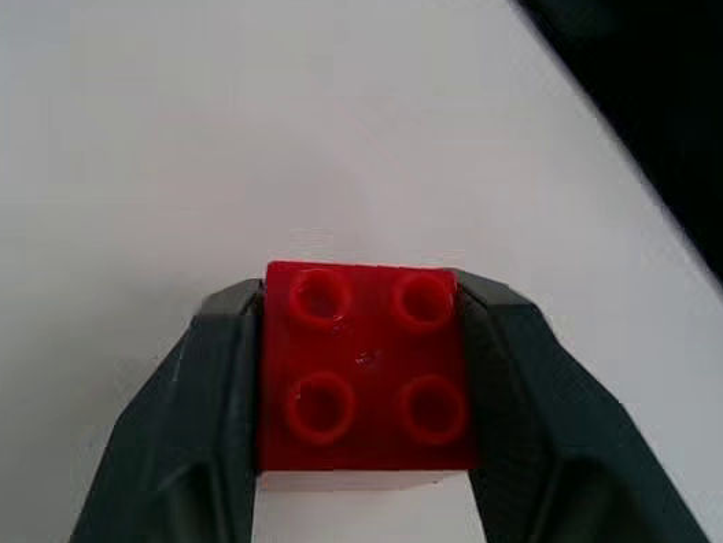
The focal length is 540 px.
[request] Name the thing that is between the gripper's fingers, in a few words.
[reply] A red toy brick
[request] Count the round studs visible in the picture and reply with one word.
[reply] Four
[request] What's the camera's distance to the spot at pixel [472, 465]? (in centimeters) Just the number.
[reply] 7.8
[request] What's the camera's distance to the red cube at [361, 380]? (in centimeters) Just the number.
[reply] 8.0
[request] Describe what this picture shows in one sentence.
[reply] A red toy brick with round hollow studs is between two dark gripper fingers above a plain whitish surface, with a black area in the top right corner.
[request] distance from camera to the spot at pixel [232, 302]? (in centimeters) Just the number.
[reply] 8.2
